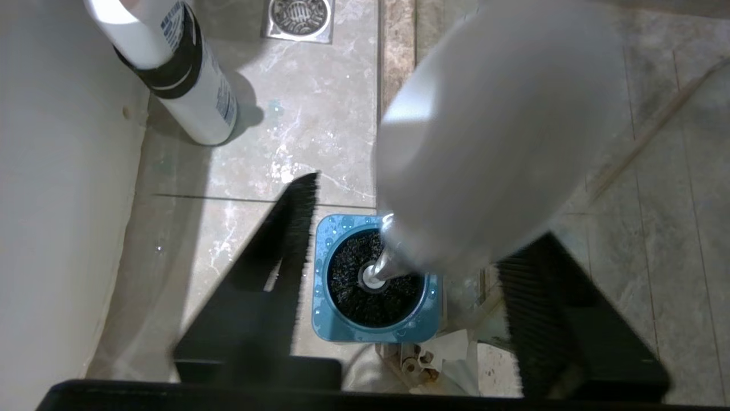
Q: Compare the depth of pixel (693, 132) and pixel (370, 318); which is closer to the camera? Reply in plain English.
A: Comparing pixel (693, 132) with pixel (370, 318), the nearer to the camera is pixel (370, 318).
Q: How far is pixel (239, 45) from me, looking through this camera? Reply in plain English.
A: Along the camera's viewing axis, pixel (239, 45) is 51.4 cm out.
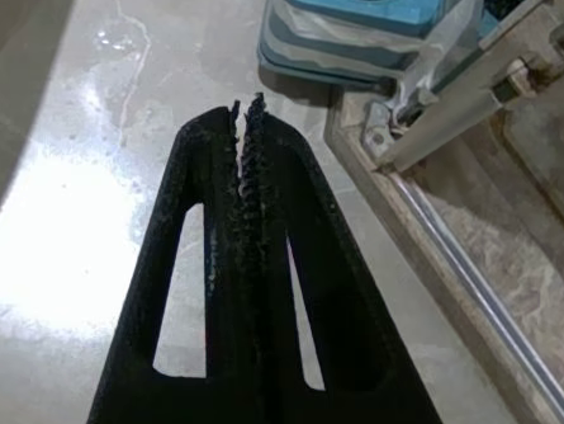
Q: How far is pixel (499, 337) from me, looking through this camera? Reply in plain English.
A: Along the camera's viewing axis, pixel (499, 337) is 63.8 cm out.
